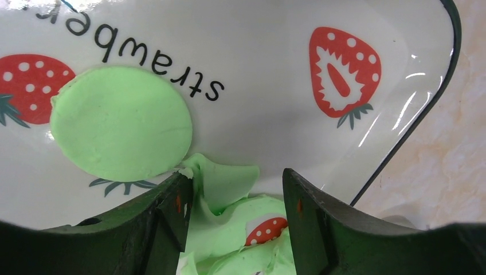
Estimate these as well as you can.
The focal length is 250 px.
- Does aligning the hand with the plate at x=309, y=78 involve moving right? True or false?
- True.
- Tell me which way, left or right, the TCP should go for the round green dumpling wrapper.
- Left.
